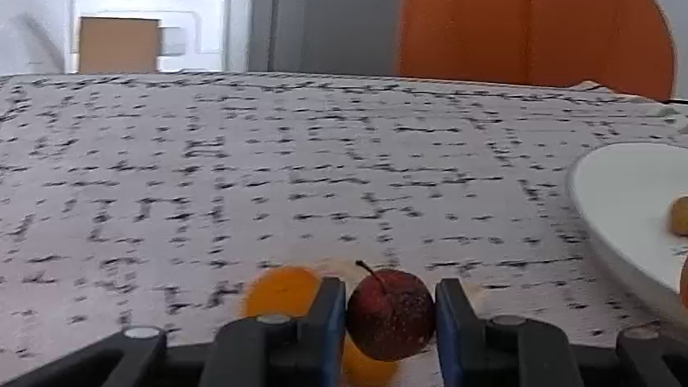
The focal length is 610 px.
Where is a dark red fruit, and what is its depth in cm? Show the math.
Position in the image: (392, 312)
Edges: (384, 361), (398, 269)
Size in pixels = sqrt((398 - 384)^2 + (361 - 269)^2) = 93 px
Actual size: about 2.2 cm
Depth = focal length * actual size / size in pixels = 610 * 2.2 / 93 = 14.4 cm
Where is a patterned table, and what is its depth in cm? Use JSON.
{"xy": [173, 168], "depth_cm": 36.4}
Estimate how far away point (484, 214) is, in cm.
36.3
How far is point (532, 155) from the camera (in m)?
0.447
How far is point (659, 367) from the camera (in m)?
0.081
